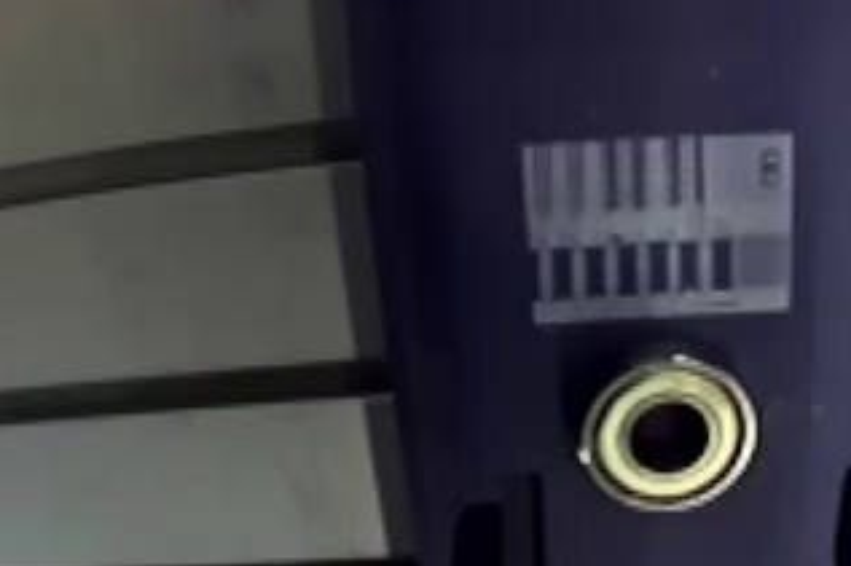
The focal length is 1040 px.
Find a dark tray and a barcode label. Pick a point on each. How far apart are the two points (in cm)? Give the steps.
Dark tray: pixel (455, 213), depth ≈ 18.7 cm
Barcode label: pixel (664, 226), depth ≈ 18.9 cm
Gap in the image plane ≈ 3.9 cm
Depth gap = 18.9 − 18.7 = 0.2 cm
Straight-line distance = √(gap in the image plane² + depth gap²) = √(3.9² + 0.2²) = 3.9 cm
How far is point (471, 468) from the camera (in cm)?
21.2
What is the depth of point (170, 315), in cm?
20.3
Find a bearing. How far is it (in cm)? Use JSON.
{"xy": [667, 433], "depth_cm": 20.3}
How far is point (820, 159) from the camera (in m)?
0.183
